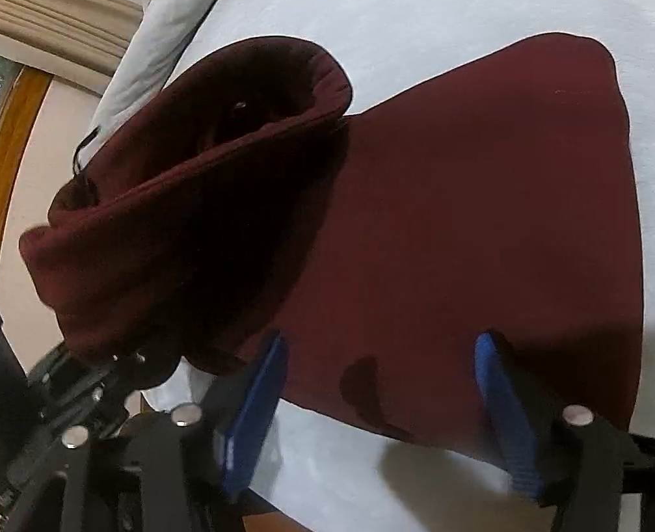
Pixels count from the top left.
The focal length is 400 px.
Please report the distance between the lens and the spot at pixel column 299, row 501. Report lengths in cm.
23.5 cm
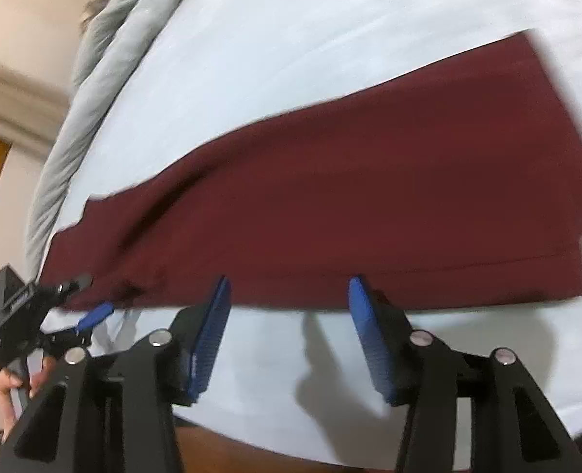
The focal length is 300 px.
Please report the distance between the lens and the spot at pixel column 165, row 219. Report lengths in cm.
29.6 cm
